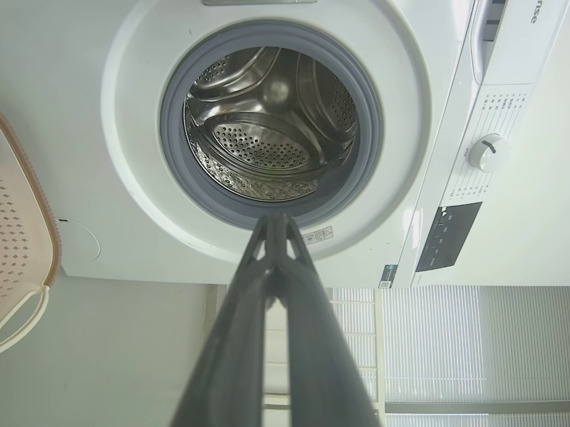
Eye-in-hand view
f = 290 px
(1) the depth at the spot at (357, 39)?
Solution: 38 centimeters
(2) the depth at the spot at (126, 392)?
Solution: 93 centimeters
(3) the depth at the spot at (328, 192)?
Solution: 53 centimeters
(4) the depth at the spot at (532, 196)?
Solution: 51 centimeters
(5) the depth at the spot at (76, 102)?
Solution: 40 centimeters
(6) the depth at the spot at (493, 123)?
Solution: 43 centimeters
